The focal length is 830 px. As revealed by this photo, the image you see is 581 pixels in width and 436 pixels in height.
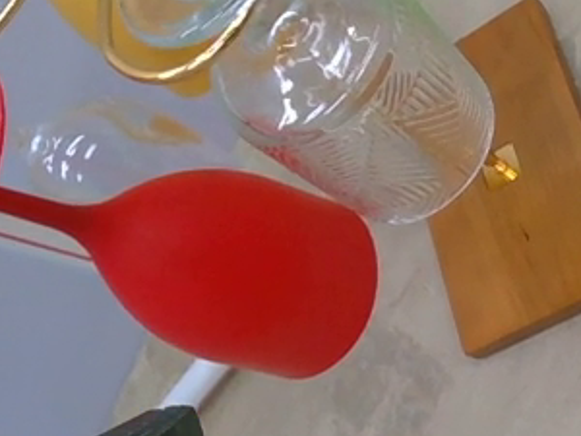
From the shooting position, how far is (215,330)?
0.325 metres

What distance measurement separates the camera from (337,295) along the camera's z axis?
0.345 m

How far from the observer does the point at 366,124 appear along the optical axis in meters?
0.254

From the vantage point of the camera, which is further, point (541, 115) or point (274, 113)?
point (541, 115)

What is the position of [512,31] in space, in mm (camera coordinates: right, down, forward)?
(146, -123, 541)

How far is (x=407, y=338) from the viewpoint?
1.804ft

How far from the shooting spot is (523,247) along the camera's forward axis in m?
0.486

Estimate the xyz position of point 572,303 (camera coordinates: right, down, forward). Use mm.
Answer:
(160, 48, 453)

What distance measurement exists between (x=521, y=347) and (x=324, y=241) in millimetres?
205

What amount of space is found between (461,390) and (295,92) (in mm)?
318

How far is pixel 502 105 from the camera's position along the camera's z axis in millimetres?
529

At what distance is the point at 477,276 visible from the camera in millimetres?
503

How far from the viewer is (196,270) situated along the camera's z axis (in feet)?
1.029

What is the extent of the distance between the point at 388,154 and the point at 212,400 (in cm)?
43.5

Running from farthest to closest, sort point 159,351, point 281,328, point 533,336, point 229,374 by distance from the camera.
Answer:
point 159,351 > point 229,374 > point 533,336 > point 281,328

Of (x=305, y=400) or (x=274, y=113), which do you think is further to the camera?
(x=305, y=400)

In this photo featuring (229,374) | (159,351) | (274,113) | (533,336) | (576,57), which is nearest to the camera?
(274,113)

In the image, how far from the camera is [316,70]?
0.795 ft

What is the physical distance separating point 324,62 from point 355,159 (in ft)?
0.113

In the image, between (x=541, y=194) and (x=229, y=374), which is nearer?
(x=541, y=194)

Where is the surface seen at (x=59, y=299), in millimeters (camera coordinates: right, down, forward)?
(-173, 64, 692)

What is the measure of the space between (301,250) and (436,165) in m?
0.078

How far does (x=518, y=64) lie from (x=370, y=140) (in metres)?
0.308
